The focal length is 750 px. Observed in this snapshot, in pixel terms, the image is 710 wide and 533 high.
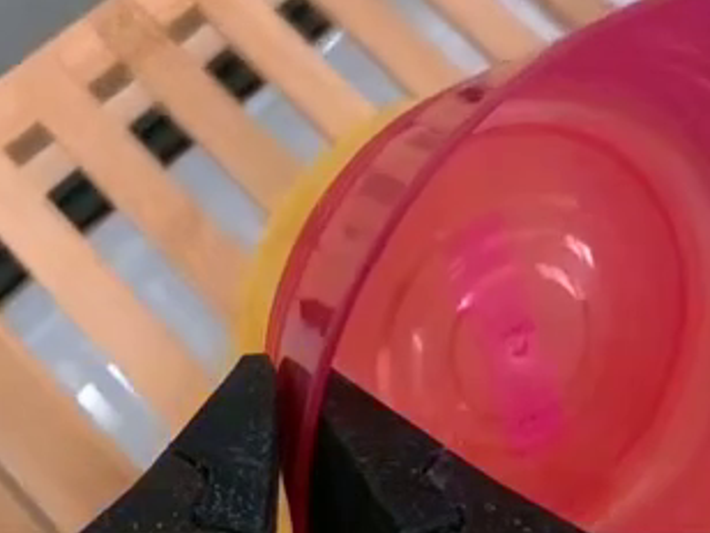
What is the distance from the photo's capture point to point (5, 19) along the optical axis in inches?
47.50

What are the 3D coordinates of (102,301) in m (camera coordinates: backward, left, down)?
(-0.173, 0.061, 0.008)

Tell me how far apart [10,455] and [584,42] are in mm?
140

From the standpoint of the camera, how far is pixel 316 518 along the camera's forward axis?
3.43 inches

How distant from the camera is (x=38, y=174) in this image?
0.178m

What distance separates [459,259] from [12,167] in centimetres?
11.0

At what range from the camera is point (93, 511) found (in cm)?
16.0

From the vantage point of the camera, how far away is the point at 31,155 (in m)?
0.180

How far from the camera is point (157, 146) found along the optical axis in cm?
19.4

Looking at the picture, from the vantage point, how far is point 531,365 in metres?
0.152

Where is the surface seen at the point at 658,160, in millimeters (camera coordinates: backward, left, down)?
(-149, -54, -20)

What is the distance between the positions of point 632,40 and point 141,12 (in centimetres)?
12.5

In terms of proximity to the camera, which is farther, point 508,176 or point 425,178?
point 508,176

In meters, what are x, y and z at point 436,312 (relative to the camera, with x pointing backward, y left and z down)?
(-0.144, -0.014, 0.009)

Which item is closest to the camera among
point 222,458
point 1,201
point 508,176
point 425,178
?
point 222,458

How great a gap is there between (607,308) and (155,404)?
9.9cm

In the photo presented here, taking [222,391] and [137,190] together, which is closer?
[222,391]

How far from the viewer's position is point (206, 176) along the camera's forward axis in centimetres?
19.4

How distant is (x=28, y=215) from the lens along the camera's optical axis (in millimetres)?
172

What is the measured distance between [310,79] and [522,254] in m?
0.086

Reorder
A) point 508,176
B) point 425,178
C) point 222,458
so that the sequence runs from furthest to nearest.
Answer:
point 508,176, point 425,178, point 222,458

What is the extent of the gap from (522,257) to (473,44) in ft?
0.322
